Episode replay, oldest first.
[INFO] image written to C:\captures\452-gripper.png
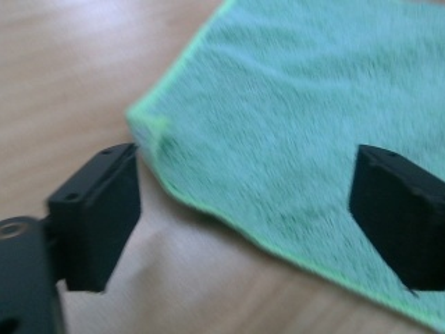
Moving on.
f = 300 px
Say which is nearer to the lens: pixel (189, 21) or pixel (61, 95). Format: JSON {"result": "pixel (61, 95)"}
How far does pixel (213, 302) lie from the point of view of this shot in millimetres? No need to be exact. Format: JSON {"result_mm": 124}
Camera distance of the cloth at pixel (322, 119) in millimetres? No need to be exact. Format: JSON {"result_mm": 174}
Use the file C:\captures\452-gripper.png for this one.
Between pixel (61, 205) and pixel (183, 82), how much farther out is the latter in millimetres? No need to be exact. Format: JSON {"result_mm": 108}
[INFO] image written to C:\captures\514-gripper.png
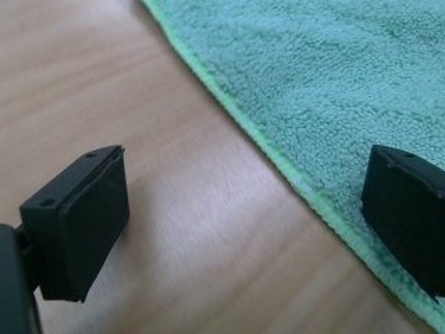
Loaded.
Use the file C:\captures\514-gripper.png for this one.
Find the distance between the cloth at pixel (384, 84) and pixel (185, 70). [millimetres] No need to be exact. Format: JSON {"result_mm": 76}
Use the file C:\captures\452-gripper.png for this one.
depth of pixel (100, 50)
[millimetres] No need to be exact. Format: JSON {"result_mm": 184}
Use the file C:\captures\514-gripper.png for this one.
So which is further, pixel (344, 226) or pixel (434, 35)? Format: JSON {"result": "pixel (434, 35)"}
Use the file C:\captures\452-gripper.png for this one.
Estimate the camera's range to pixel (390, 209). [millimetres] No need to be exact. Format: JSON {"result_mm": 82}
